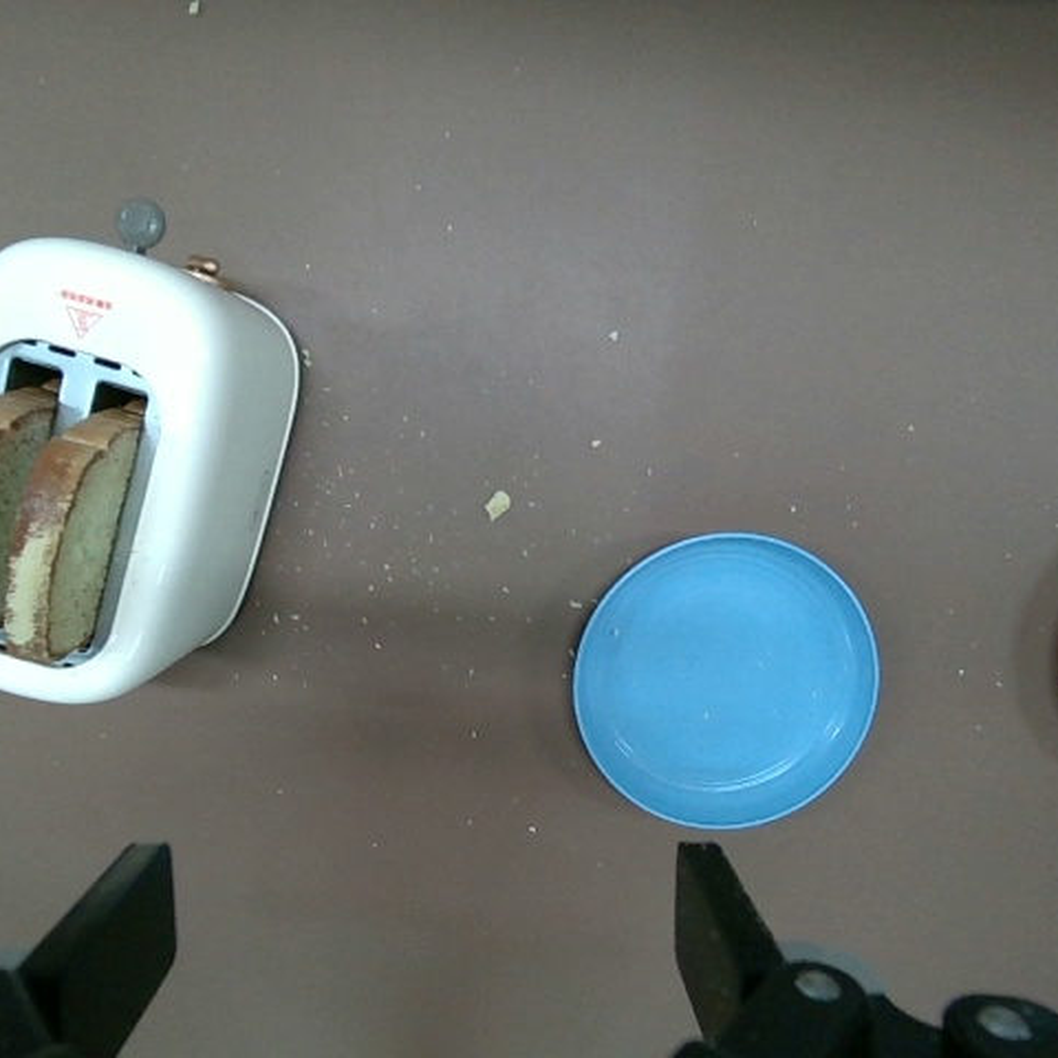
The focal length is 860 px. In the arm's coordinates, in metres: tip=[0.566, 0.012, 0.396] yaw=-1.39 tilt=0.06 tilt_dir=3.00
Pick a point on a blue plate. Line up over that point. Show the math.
Blue plate: pixel (726, 682)
Going straight down, the gripper lands at: (478, 543)
Error right in the picture ≈ 0.163 m
Error up in the picture ≈ -0.096 m
Picture right, in the arm's axes = (cos(yaw), sin(yaw)) = (cos(-1.39), sin(-1.39)) = (0.180, -0.984)
Picture up, in the arm's axes = (-sin(yaw), cos(yaw)) = (0.984, 0.180)
Move = error right × picture right + error up × picture up = 0.163 × (0.180, -0.984) + (-0.096) × (0.984, 0.180) = (-0.065, -0.178) m
Target = tip + move = (0.566, 0.012) + (-0.065, -0.178) = (0.501, -0.166) m
Length of the move = √((-0.065)² + (-0.178)²) = 0.189 m
Lined up before the move (within 0.02 m)? 0.189 ≥ 0.02, so no
